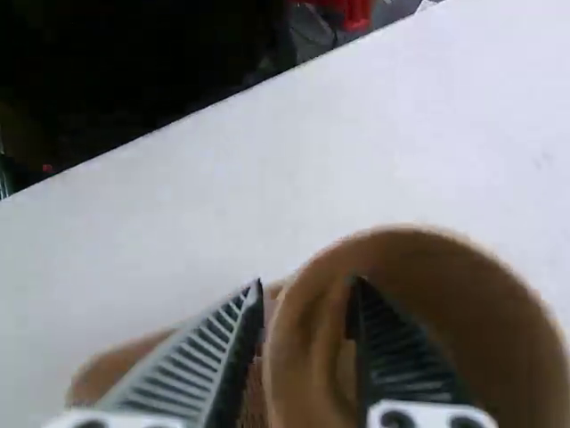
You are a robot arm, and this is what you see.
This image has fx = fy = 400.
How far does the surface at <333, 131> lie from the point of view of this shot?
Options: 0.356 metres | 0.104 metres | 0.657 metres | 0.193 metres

0.356 metres

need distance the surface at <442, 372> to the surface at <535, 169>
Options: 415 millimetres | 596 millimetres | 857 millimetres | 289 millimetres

289 millimetres

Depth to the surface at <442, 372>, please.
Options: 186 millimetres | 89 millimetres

89 millimetres

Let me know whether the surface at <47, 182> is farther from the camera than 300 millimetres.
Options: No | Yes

Yes

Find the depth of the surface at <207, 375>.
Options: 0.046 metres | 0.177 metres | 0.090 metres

0.090 metres

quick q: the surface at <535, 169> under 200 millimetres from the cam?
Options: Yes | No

No

